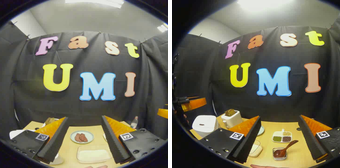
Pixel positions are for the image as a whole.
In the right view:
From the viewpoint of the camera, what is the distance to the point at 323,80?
47.6 centimetres

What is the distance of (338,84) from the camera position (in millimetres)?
356

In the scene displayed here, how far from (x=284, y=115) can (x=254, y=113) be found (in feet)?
1.157

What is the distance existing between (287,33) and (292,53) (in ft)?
1.096

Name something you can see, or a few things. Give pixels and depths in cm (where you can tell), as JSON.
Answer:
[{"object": "small clear holder", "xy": [279, 154]}, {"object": "toaster", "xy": [231, 118], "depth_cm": 62.4}, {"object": "white rice cooker", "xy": [204, 125]}]

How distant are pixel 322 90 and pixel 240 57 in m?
1.028

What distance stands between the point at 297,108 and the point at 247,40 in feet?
3.714

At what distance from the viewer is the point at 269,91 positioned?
28.51 inches

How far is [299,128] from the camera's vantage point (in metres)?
0.492

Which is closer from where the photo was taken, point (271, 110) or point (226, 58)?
point (271, 110)

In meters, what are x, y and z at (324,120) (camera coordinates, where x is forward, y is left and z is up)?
(0.438, -0.655, -0.439)

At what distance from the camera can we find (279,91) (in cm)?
67.3

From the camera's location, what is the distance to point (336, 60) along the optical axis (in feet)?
1.165

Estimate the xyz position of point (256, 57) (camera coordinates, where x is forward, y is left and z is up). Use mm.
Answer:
(808, 9, 336)

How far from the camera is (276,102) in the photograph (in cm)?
69.6

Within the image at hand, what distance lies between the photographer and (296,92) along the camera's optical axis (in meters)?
0.599

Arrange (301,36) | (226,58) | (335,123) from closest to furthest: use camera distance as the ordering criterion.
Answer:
(335,123), (301,36), (226,58)

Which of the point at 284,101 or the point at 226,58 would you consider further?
the point at 226,58
